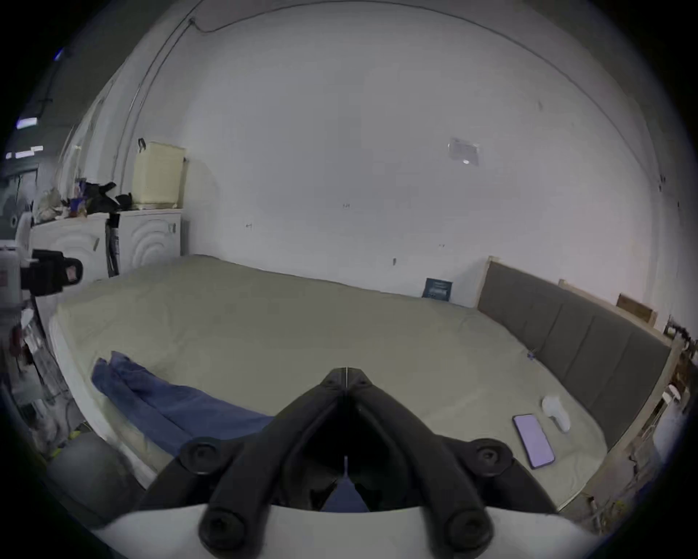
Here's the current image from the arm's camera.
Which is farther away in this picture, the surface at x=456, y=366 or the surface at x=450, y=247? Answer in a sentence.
Measured from the camera, the farther of the surface at x=456, y=366 and the surface at x=450, y=247 is the surface at x=450, y=247.

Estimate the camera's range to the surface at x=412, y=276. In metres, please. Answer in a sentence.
The surface at x=412, y=276 lies at roughly 1.218 m from the camera.

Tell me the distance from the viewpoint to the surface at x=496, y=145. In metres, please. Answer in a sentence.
The distance from the camera to the surface at x=496, y=145 is 0.933 m.

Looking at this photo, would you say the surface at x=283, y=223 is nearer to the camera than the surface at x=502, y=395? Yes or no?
No.

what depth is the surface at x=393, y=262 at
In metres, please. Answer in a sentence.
The surface at x=393, y=262 is at a depth of 1.213 m.

